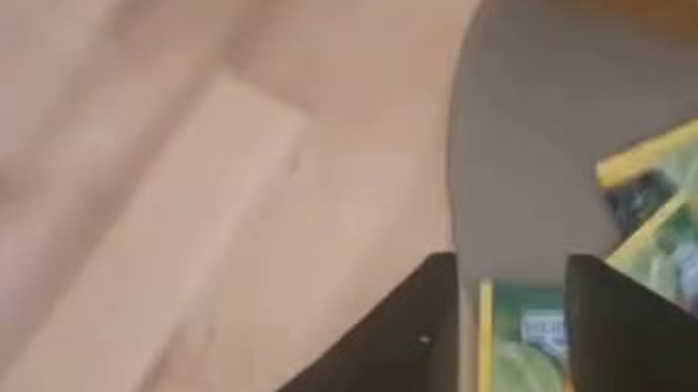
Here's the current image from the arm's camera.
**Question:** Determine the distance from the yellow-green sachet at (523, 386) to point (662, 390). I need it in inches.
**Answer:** 8.3 inches

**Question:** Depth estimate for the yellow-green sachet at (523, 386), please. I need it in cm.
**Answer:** 26.9 centimetres

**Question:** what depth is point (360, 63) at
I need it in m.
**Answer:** 0.301 metres

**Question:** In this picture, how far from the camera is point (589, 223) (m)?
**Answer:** 0.285 metres

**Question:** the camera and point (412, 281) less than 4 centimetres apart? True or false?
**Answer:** false

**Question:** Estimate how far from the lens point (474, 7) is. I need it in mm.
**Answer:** 307 millimetres

